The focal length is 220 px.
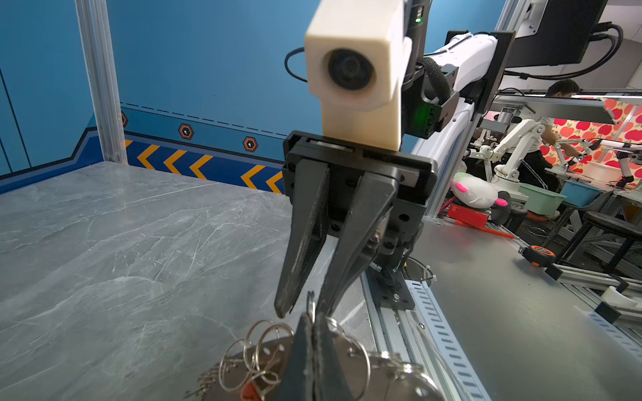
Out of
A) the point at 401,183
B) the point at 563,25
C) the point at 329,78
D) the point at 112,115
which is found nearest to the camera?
the point at 329,78

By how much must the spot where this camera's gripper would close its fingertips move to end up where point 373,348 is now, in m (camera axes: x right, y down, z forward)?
(0.083, 0.142, 0.210)

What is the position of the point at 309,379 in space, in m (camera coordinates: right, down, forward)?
(-0.001, 0.047, 0.062)

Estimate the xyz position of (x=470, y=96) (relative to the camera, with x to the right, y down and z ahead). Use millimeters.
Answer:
(262, -155, 373)

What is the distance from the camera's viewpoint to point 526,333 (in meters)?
0.382

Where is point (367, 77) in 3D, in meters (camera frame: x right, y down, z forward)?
(0.023, -0.046, 0.093)

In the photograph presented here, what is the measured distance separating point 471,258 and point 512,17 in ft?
1.829

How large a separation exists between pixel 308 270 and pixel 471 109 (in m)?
0.414

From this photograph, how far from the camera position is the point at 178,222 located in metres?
0.461

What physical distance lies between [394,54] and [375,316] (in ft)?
1.174

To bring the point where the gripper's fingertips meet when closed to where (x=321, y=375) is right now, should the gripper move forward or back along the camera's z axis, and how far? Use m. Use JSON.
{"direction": "back", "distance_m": 0.032}

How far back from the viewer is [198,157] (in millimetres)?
707

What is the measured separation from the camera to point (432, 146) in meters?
0.376

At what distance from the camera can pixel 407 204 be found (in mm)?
156

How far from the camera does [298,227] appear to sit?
0.122m

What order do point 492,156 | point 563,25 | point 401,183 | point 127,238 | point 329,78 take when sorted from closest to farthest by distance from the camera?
point 329,78, point 401,183, point 127,238, point 563,25, point 492,156

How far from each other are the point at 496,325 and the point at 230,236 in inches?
19.74

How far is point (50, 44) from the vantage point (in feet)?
1.651

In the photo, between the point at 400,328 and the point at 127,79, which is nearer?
the point at 400,328

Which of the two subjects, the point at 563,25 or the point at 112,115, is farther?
the point at 112,115

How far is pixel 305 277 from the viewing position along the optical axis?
13.4cm

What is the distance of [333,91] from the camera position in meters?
0.105

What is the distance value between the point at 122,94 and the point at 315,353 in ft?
2.817

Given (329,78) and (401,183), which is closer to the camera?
(329,78)

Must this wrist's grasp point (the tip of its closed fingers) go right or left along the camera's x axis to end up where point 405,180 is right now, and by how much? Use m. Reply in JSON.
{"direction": "right", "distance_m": 0.061}

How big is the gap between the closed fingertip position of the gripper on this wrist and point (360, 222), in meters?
0.053

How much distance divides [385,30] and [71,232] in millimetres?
542
